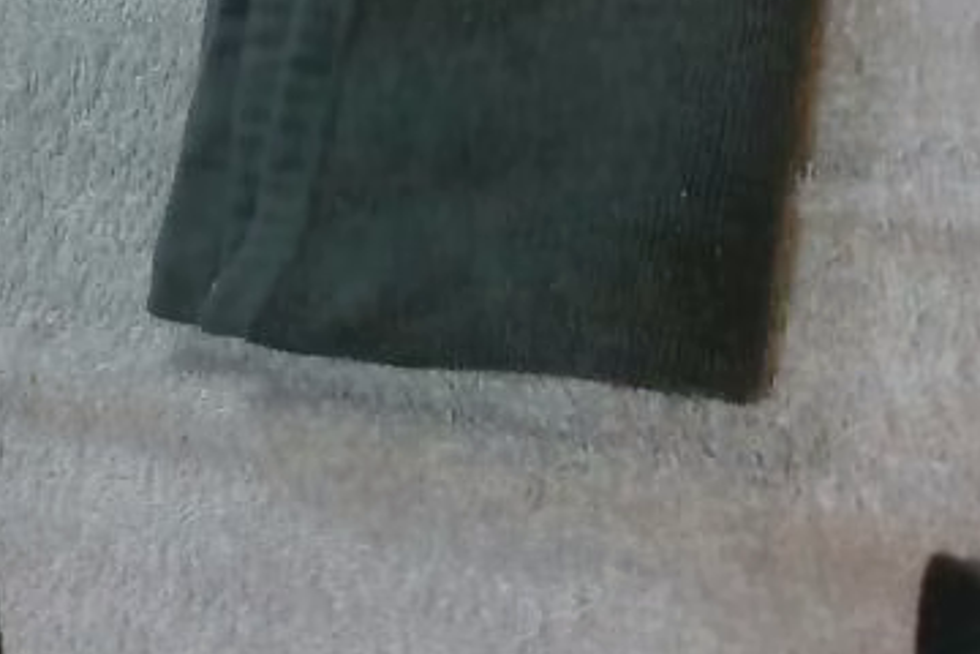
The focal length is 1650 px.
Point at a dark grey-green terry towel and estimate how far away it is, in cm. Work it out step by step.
Pixel: (491, 118)
Endpoints: (212, 2), (800, 82)
Apparent span = √((800 - 212)² + (82 - 2)²) = 593 px
True span ≈ 14.1 cm
Depth = focal length · true span / apparent span = 1650 · 14.1 / 593 = 39.2 cm
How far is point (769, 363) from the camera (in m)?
0.344
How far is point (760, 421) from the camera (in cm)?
34.1
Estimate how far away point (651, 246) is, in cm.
34.9
